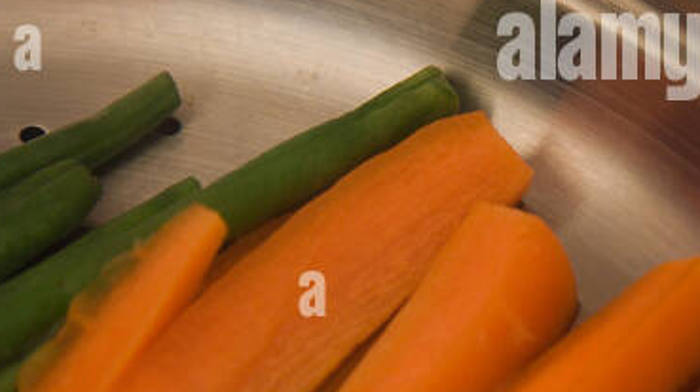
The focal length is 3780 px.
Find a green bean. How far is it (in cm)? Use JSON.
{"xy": [327, 152], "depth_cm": 49.1}
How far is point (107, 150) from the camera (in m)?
0.50
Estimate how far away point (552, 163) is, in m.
0.50
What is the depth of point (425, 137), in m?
0.49
